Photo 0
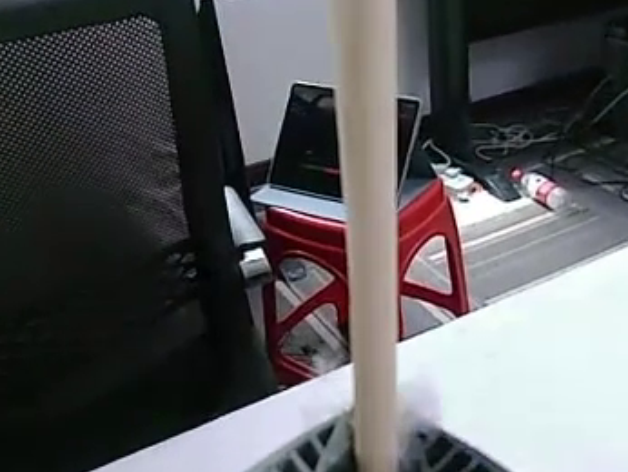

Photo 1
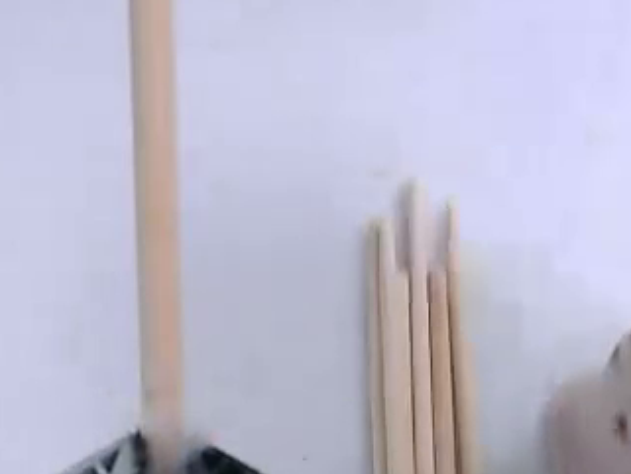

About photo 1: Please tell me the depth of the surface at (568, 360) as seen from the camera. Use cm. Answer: 27 centimetres.
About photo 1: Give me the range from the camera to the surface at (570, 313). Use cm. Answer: 28 centimetres.
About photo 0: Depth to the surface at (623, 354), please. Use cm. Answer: 50 centimetres.
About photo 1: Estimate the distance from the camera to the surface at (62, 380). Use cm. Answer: 27 centimetres.
